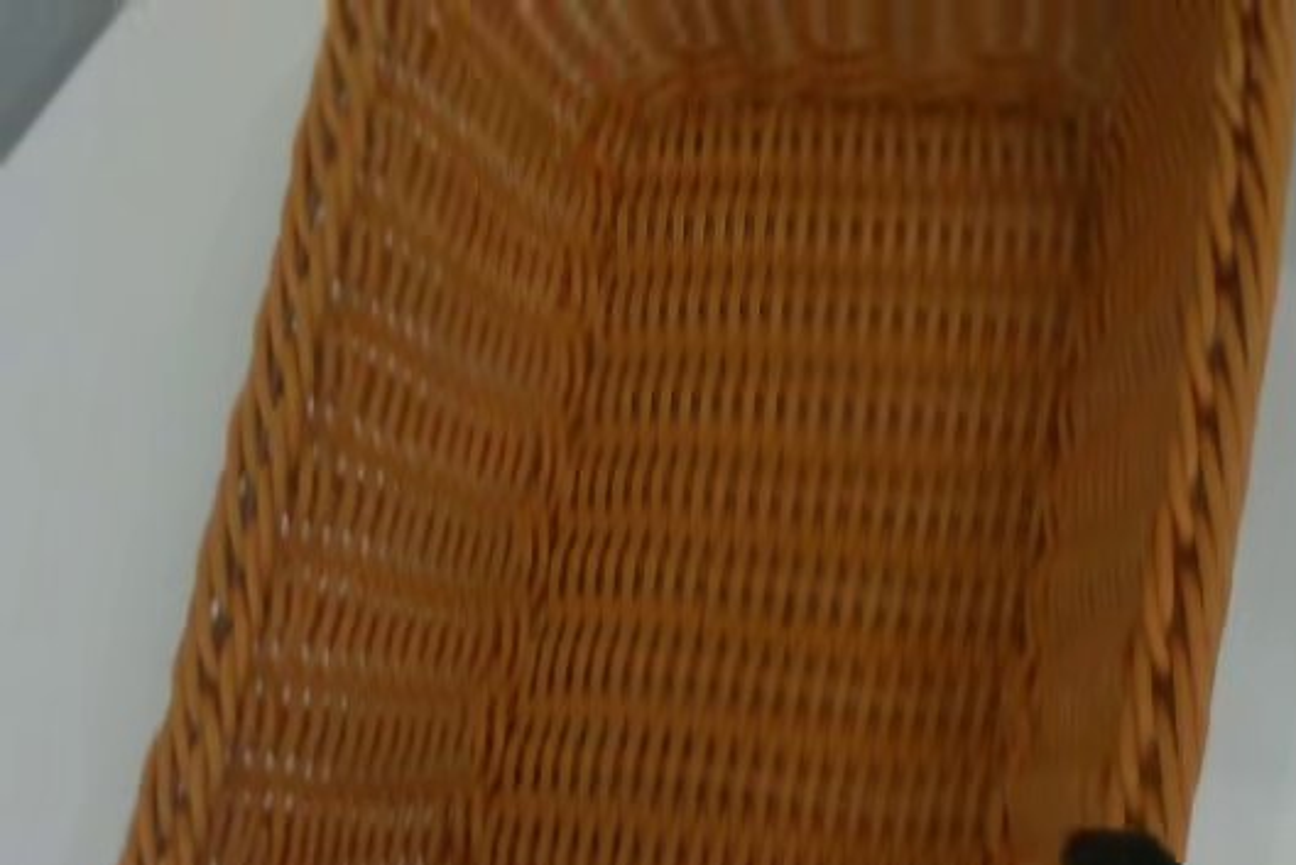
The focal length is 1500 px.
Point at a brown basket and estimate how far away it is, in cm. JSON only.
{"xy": [763, 586], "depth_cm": 37.4}
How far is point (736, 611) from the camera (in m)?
0.375
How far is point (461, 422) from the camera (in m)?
0.357
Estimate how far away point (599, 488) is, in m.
0.384
